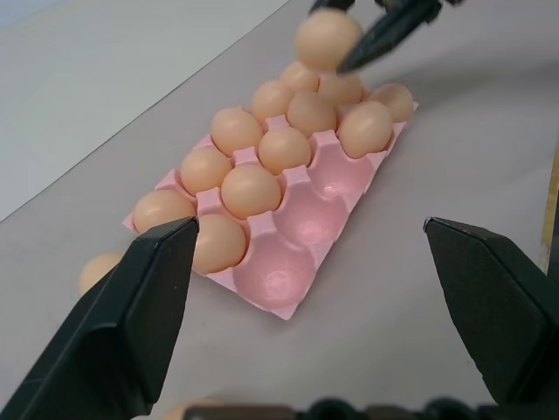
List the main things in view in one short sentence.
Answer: There are light brown eggs, a pink egg tray, a grey surface and dark gripper parts.
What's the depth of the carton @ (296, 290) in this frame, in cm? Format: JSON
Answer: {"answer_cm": 20.9}
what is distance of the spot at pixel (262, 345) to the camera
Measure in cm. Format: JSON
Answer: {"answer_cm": 20.1}
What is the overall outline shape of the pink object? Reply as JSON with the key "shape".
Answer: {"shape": "rectangle"}
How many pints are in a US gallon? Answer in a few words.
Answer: Eight pints
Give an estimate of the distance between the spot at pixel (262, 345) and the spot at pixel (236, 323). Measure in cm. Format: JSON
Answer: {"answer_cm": 2.2}
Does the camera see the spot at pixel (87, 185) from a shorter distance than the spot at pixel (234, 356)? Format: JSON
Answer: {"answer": false}
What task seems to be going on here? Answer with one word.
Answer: Packing
